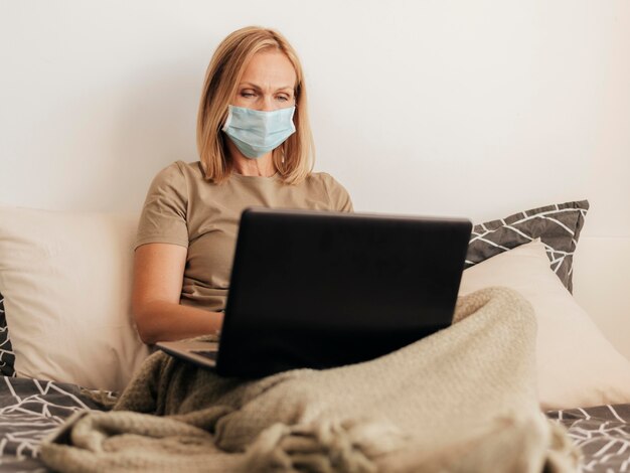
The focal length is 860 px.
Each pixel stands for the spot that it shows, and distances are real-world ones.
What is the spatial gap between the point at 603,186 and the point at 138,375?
1.41 m

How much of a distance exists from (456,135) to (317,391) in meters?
1.26

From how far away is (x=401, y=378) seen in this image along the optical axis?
1168 mm

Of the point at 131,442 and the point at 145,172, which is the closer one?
the point at 131,442

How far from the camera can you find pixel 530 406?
1159 mm

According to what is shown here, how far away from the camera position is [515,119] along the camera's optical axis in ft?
7.34

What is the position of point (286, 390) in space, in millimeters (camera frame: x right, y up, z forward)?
(-37, -197, 1102)

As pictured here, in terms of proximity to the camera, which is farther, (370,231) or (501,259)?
(501,259)

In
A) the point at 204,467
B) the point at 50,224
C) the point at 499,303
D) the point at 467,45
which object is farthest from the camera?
the point at 467,45

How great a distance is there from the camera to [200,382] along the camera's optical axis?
130 centimetres

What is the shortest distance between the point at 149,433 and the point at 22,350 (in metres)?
0.68

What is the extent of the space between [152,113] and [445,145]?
74 cm

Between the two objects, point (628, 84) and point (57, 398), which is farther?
point (628, 84)

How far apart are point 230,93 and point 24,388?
76cm

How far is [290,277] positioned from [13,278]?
3.02ft

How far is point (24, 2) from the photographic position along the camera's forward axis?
200cm

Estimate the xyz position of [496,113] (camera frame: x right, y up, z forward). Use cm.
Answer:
(47, 32, 223)

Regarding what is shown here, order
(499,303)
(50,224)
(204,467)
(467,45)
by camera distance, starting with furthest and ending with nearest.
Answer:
(467,45) → (50,224) → (499,303) → (204,467)

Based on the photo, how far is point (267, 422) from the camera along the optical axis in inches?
42.4

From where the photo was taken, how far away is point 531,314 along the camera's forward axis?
1.37m

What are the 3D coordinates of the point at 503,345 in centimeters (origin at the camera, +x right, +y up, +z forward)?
(28, -16, 128)

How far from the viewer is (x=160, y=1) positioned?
6.72 ft

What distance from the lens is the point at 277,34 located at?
1.96 meters
